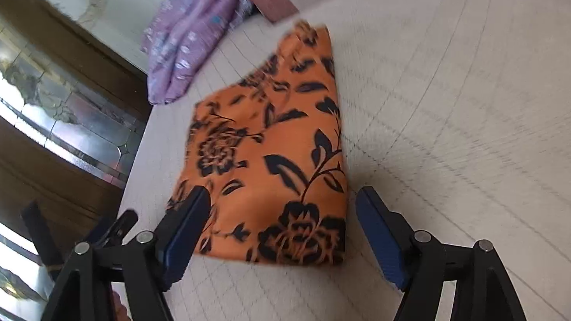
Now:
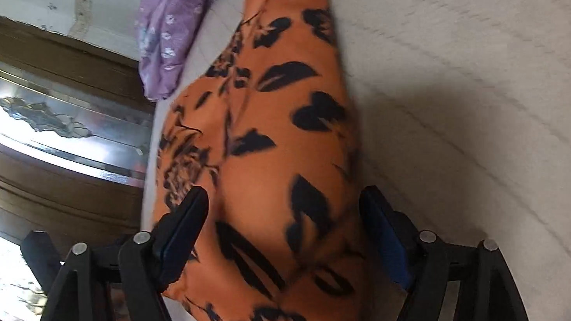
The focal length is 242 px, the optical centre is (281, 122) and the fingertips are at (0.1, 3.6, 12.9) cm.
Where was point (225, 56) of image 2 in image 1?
[257, 74]
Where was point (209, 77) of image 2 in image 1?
[242, 86]
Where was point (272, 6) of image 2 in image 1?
[304, 51]
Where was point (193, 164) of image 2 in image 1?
[232, 137]
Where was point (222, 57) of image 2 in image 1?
[254, 75]
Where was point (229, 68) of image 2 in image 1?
[261, 83]
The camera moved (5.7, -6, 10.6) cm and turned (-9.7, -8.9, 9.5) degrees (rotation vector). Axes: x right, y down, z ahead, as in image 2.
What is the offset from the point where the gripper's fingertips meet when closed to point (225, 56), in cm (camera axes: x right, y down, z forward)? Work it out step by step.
Match in image 1: (257, 74)
Lens distortion: small
Corrected for the turn = (257, 74) rotated by (9.7, 8.9, -9.5) degrees = (283, 32)
Disparity in x = 283 − 225 = 58 px
Pixels from centre = 283 − 281 = 2 px
Depth = (focal length × move right − pixels from centre × move ahead) / disparity = (242 × 5.7 − 2 × 10.6) / 58 = (1379.4 − 21.2) / 58 = 1358.2 / 58 = 23.4 cm
Right of the camera ≈ -5.7 cm
Down from the camera ≈ -6.7 cm
Offset = (right, down, depth) − fingertips = (-5.7, -6.7, 23.4) − (0.1, 3.6, 12.9) = (-5.8, -10.3, 10.5) cm
Between the fingers? no
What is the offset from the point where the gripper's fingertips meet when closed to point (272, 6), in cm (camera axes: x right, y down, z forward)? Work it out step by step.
Match in image 1: (304, 51)
Lens distortion: small
Corrected for the turn = (304, 51) rotated by (9.7, 8.9, -9.5) degrees = (329, -5)
Disparity in x = 329 − 272 = 57 px
Pixels from centre = 329 − 281 = 48 px
Depth = (focal length × move right − pixels from centre × move ahead) / disparity = (242 × 5.7 − 48 × 10.6) / 57 = (1379.4 − 508.8) / 57 = 870.6 / 57 = 15.3 cm
Right of the camera ≈ -0.6 cm
Down from the camera ≈ -8.0 cm
Offset = (right, down, depth) − fingertips = (-0.6, -8.0, 15.3) − (0.1, 3.6, 12.9) = (-0.7, -11.6, 2.4) cm
Between the fingers? no
